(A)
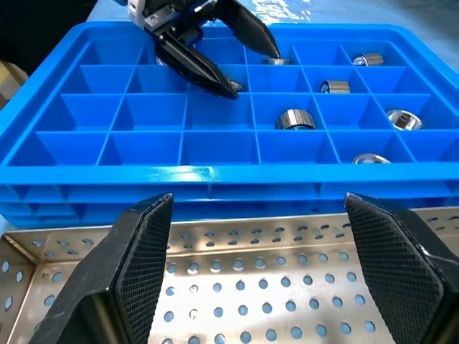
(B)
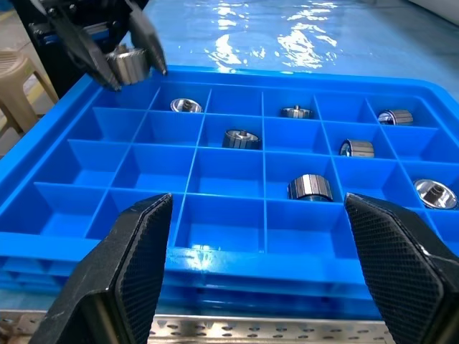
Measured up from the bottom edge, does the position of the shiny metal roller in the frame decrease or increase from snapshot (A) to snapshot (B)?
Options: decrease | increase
decrease

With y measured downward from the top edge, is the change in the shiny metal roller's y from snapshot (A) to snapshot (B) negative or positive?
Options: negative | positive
positive

